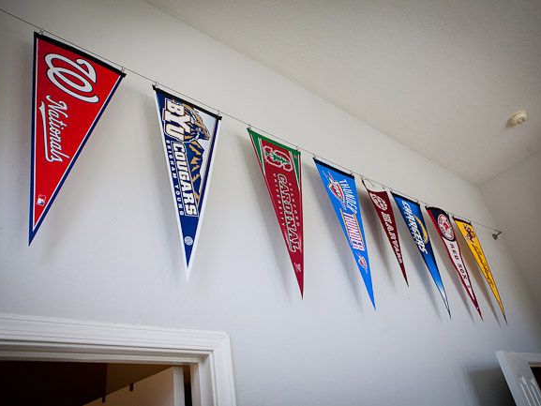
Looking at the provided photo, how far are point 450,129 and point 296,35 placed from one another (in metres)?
1.82

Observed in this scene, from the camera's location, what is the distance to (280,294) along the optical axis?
176cm

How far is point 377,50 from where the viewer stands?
2.78 m

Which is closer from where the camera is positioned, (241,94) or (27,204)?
(27,204)

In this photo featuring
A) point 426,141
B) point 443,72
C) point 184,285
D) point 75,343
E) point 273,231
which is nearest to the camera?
point 75,343

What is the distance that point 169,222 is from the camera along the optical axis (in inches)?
62.8

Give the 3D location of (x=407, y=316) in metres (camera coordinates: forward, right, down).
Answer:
(2.27, 0.81, 0.67)

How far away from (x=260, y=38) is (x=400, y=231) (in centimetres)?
170

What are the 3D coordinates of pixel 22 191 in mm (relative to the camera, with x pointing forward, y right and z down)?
(1316, -828, -38)

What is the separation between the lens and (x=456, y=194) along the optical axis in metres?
3.87

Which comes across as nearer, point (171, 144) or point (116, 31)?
point (171, 144)

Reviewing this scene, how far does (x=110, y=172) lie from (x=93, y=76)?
1.31 feet

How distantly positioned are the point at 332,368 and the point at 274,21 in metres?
2.11

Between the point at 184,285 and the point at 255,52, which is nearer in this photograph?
the point at 184,285

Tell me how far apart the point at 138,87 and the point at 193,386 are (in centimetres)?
138

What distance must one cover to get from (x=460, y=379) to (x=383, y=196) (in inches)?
47.2

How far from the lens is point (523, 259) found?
3.84 metres

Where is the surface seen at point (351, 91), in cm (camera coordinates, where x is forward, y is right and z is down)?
(308, 65, -89)

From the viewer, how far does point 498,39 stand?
2.81m

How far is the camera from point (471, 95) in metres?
3.23

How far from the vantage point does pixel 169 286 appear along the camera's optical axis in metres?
1.45

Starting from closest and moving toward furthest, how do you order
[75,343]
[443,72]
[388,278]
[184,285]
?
[75,343] → [184,285] → [388,278] → [443,72]

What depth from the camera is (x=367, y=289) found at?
205cm
